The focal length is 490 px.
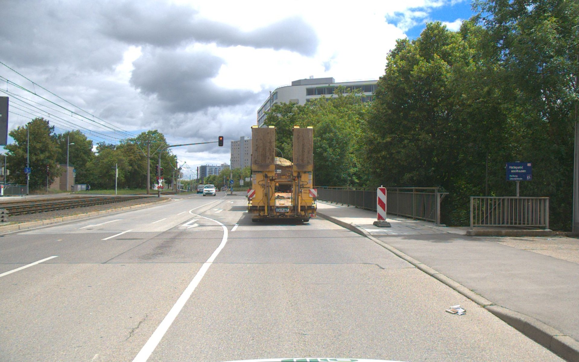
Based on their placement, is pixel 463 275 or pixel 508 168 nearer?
pixel 463 275

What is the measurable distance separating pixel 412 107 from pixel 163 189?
116ft

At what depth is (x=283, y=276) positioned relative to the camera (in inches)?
317

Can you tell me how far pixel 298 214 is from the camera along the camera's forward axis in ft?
57.8

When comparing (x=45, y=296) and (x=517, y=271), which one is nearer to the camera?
(x=45, y=296)

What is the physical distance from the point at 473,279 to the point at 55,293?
615 cm

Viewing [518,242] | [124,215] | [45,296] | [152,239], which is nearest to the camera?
[45,296]

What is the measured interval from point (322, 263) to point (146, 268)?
326cm

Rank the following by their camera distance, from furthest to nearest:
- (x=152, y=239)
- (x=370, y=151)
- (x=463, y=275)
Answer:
1. (x=370, y=151)
2. (x=152, y=239)
3. (x=463, y=275)

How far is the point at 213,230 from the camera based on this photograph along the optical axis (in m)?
16.1

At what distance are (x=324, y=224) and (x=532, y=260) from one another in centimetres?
984

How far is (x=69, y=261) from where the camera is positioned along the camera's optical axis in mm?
9394

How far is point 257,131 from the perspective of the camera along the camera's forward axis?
17.5 meters

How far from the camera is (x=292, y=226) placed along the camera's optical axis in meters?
17.9

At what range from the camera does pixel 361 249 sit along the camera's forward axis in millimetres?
11221

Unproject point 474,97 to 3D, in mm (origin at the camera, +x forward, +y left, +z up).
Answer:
(19119, -7079, 3019)

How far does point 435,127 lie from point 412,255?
14603 mm

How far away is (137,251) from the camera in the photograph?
10814 mm

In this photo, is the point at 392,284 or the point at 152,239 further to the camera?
the point at 152,239

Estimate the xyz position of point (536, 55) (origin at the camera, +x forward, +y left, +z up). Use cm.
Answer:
(1361, -678, 325)

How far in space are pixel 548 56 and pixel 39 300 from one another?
44.5 ft

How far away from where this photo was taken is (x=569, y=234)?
14358mm

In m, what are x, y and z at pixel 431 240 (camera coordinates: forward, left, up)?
(12.80, -3.62, -1.56)
